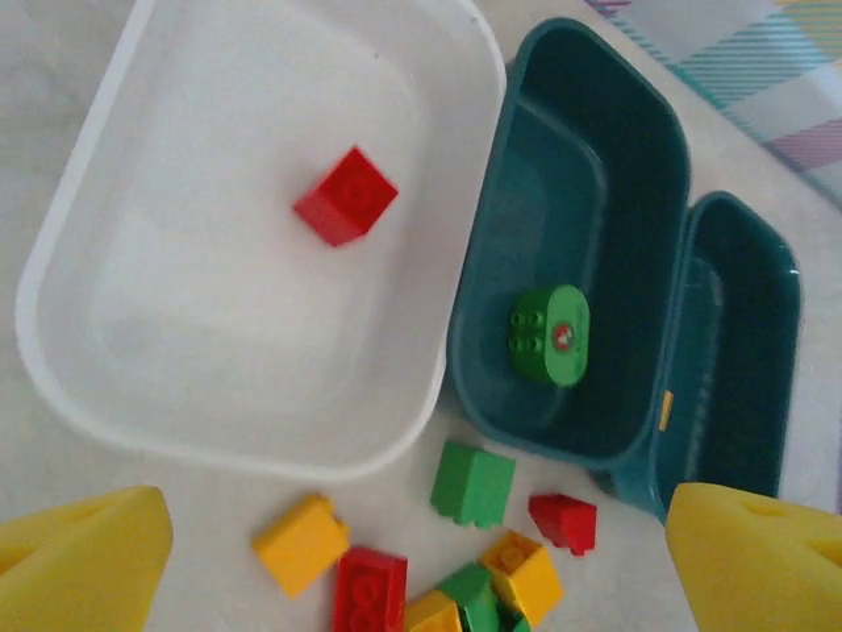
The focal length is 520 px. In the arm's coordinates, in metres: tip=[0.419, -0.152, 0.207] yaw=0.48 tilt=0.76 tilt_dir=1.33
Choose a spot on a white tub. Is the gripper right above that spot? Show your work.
White tub: pixel (263, 456)
Where the gripper would land: (226, 429)
Offset right in the picture: about 0.009 m
Offset up in the picture: about -0.008 m
Picture right, in the arm's axes = (cos(yaw), sin(yaw)) = (cos(0.48), sin(0.48)) = (0.887, 0.462)
Picture up, in the arm's axes = (-sin(yaw), cos(yaw)) = (-0.462, 0.887)
Move = offset right * picture right + offset up * picture up = 0.009 * (0.887, 0.462) + (-0.008) * (-0.462, 0.887) = (0.012, -0.003) m
Goal = tip + move = (0.419, -0.152) + (0.012, -0.003) = (0.431, -0.155) m
Distance to move = sqrt(0.012^2 + (-0.003)^2) = 0.012 m
Lined up (within 0.02 m)? 0.012 < 0.02, so yes
